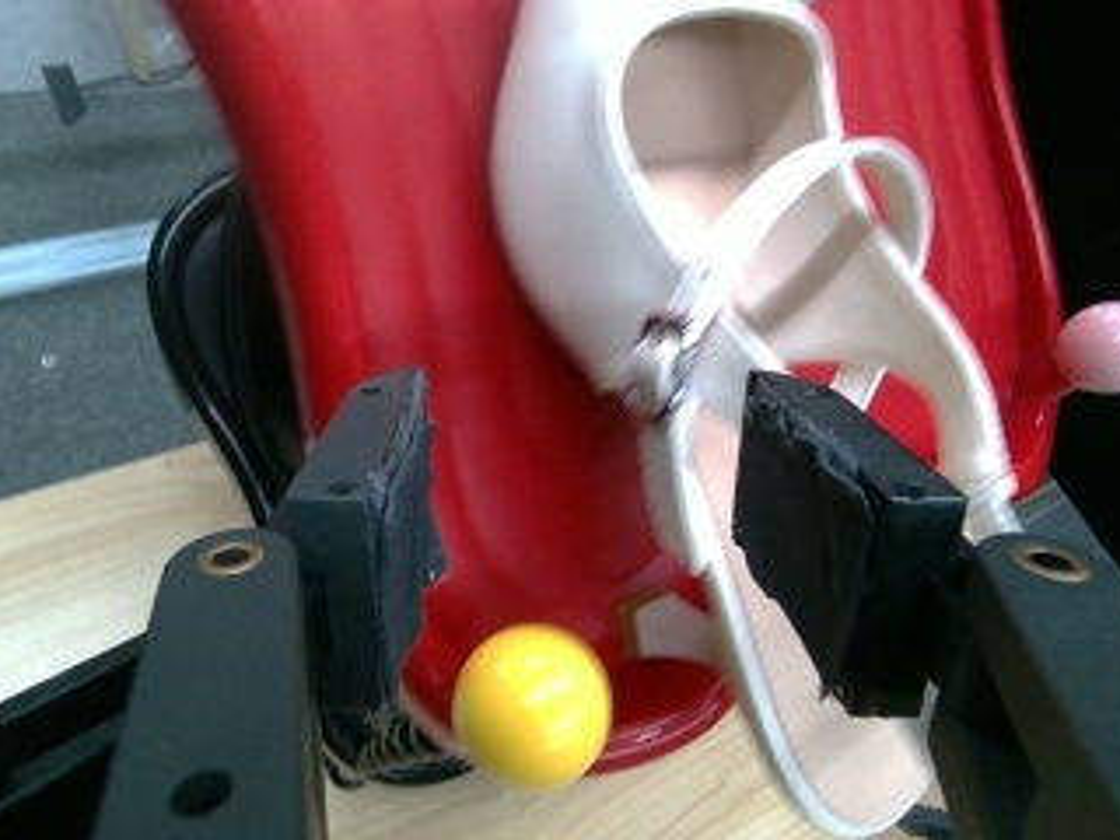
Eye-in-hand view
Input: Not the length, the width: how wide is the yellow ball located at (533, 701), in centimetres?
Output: About 3.1 centimetres, judging by the image.
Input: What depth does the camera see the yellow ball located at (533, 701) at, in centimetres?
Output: Looks like 14.3 centimetres.
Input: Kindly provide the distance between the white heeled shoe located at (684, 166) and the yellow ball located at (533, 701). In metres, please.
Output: Approximately 0.131 metres.
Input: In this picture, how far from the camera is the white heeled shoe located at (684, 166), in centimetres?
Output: Maybe 18.9 centimetres.
